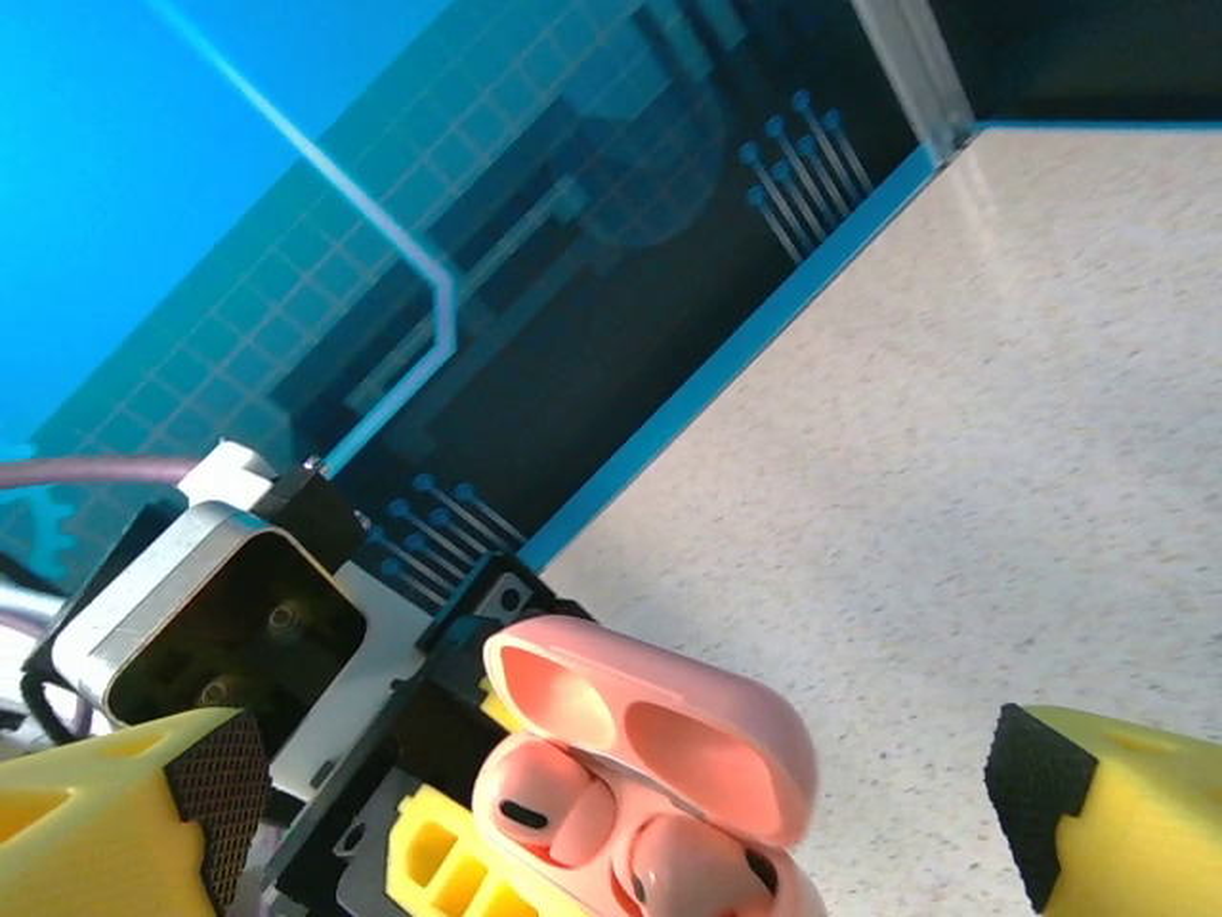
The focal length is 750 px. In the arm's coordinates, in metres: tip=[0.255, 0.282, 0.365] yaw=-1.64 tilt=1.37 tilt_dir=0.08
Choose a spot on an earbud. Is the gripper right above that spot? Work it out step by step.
Earbud: pixel (690, 870)
Where the gripper would land: (702, 798)
Gap right in the image ≈ -0.001 m
Gap up in the image ≈ -0.009 m
Image right, in the arm's axes = (cos(yaw), sin(yaw)) = (cos(-1.64), sin(-1.64)) = (-0.069, -0.998)
Image up, in the arm's axes = (-sin(yaw), cos(yaw)) = (0.998, -0.069)
Move = gap right × image right + gap up × image up = -0.001 × (-0.069, -0.998) + (-0.009) × (0.998, -0.069) = (-0.009, 0.002) m
Target = tip + move = (0.255, 0.282) + (-0.009, 0.002) = (0.246, 0.284) m
Distance to move = √((-0.009)² + 0.002²) = 0.009 m
Lined up (within 0.02 m)? 0.009 < 0.02, so yes
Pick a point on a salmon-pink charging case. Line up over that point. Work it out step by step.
Salmon-pink charging case: pixel (684, 736)
Where the gripper would land: (702, 798)
Gap right in the image ≈ -0.001 m
Gap up in the image ≈ 0.008 m
Image right, in the arm's axes = (cos(yaw), sin(yaw)) = (cos(-1.64), sin(-1.64)) = (-0.069, -0.998)
Image up, in the arm's axes = (-sin(yaw), cos(yaw)) = (0.998, -0.069)
Move = gap right × image right + gap up × image up = -0.001 × (-0.069, -0.998) + 0.008 × (0.998, -0.069) = (0.008, 0.000) m
Target = tip + move = (0.255, 0.282) + (0.008, 0.000) = (0.263, 0.282) m
Distance to move = √(0.008² + 0.000²) = 0.008 m
Lined up before the move (within 0.02 m)? 0.008 < 0.02, so yes
